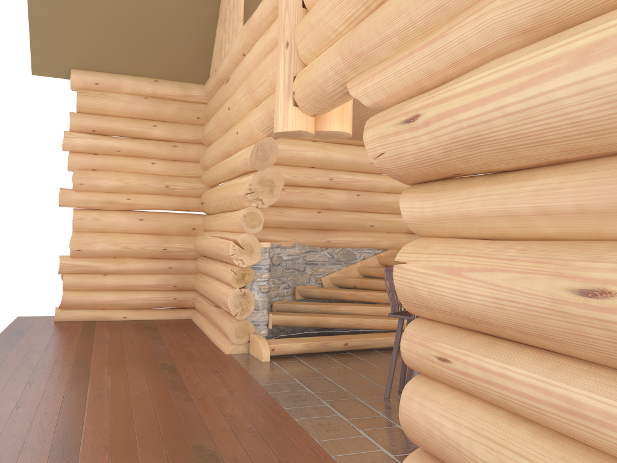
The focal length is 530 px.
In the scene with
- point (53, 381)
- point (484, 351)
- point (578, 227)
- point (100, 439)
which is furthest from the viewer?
point (53, 381)

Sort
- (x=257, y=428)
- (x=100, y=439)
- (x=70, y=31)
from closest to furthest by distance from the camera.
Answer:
(x=100, y=439), (x=257, y=428), (x=70, y=31)

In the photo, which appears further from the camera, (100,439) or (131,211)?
(131,211)

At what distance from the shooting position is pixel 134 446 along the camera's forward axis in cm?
399

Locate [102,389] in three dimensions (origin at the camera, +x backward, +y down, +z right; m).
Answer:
(-5.40, 1.59, -2.09)

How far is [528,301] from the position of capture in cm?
206

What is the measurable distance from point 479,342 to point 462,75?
54.0 inches

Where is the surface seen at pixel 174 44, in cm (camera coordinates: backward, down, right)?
(-944, -331, -237)

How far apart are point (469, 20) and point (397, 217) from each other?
22.7ft

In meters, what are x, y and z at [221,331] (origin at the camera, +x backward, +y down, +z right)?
(-7.77, 1.45, -1.27)

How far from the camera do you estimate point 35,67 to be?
9109mm

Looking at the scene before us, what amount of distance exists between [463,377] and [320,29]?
10.3ft

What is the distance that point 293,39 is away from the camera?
16.5 ft

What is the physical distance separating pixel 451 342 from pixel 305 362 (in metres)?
4.44

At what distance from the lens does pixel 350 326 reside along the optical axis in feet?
25.8

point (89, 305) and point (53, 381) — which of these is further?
point (89, 305)

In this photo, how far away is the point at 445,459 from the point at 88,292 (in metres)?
8.19

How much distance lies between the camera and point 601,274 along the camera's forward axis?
1795mm

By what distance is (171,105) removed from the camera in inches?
384

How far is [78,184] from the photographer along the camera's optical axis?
926cm

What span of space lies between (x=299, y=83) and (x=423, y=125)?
2279mm

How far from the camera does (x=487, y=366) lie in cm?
232

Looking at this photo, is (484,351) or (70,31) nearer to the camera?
(484,351)
